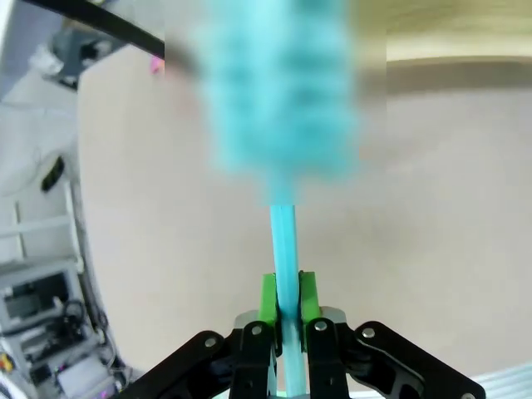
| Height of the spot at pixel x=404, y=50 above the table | 16 centimeters |
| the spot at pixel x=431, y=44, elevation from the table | 16 centimeters |
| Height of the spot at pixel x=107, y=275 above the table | 0 centimeters |
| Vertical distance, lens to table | 37 centimeters |
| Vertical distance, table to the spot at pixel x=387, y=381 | 28 centimeters |
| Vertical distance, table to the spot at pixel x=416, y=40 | 16 centimeters |
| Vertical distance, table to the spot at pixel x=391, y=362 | 28 centimeters |
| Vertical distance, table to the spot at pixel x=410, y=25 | 16 centimeters |
